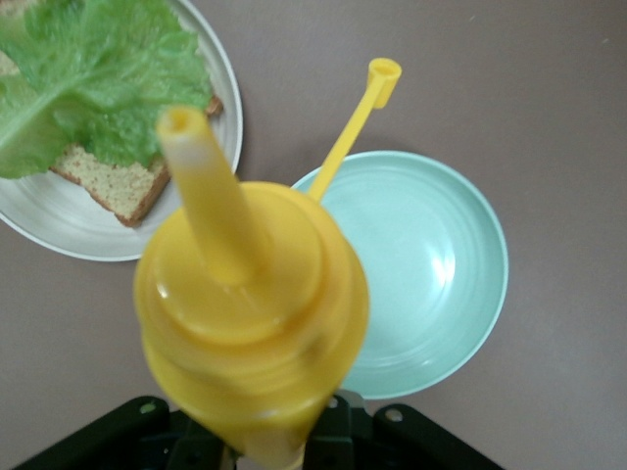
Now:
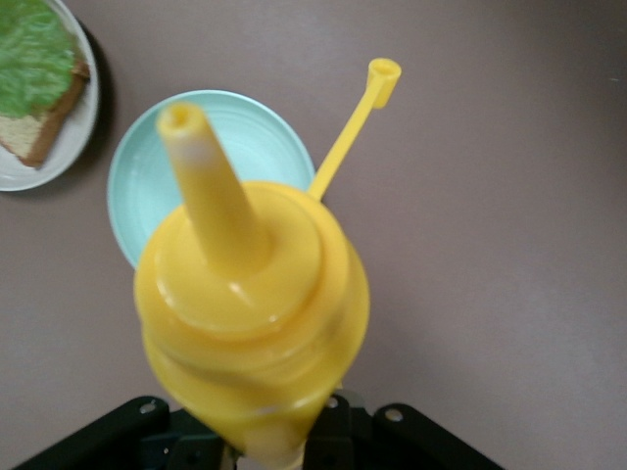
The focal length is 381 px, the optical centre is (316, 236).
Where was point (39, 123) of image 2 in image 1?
[152, 175]
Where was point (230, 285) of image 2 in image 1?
moved
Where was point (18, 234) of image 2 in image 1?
[99, 303]
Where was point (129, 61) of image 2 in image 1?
[271, 95]
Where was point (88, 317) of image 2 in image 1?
hidden
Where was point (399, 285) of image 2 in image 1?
[553, 362]
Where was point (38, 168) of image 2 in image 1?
[137, 229]
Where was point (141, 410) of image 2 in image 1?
on the gripper
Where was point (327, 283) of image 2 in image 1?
moved
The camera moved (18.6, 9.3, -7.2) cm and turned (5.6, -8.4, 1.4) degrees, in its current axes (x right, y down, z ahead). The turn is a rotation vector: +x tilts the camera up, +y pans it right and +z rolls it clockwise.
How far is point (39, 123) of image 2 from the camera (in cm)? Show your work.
Match in image 1: (152, 175)
Lens distortion: small
With the camera's turn undone = (152, 175) rotated by (-5.6, 8.4, -1.4) degrees = (215, 218)
Disparity in x = 215 - 39 = 176 px
Pixels from centre = 215 - 316 = -101 px
Depth = (focal length · move right - pixels from centre · move ahead) / disparity = (381 · 18.6 - (-101) · (-7.2)) / 176 = (7086.6 - 727.2) / 176 = 6359.4 / 176 = 36.1 cm
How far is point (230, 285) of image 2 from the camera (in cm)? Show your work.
Match in image 1: it moved, so can't triangulate
Depth by eye ≈ 6.7 cm
